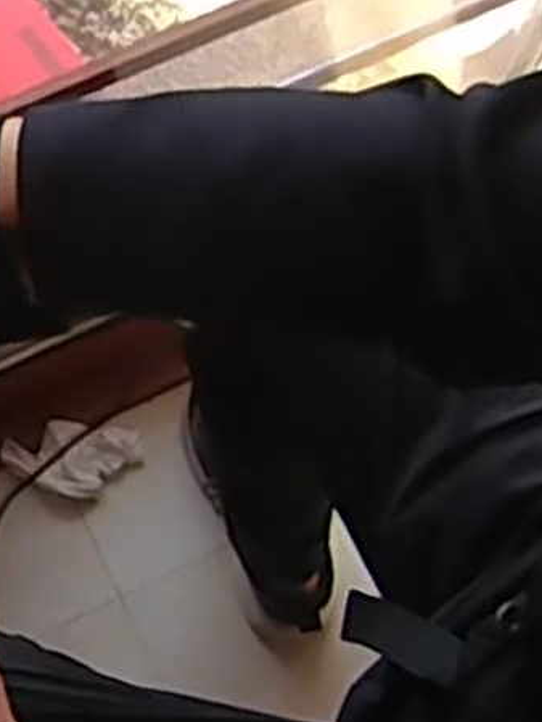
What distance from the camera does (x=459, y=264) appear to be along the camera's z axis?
0.395m

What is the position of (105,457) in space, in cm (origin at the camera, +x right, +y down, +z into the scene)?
(-16.7, 9.8, 116.7)

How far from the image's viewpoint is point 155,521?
1178 millimetres

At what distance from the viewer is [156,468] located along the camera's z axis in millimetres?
1184

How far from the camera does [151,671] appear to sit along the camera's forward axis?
113.1cm

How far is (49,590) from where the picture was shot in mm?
1122

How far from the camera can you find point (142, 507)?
1.175 meters

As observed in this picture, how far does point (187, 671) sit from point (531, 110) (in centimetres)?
85.5

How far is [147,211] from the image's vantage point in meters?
0.438

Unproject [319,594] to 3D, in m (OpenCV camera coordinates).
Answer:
(0.044, 0.212, 1.054)

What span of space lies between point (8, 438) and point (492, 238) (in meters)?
0.853

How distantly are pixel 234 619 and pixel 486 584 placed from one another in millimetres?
594

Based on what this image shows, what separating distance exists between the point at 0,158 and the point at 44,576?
76.0 centimetres

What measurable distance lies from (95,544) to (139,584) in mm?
60

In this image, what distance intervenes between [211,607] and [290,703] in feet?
0.415

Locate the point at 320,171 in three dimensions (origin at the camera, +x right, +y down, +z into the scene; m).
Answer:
(0.017, -0.065, 0.421)

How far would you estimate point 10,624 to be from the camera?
108.7 cm

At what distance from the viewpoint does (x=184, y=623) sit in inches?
45.71
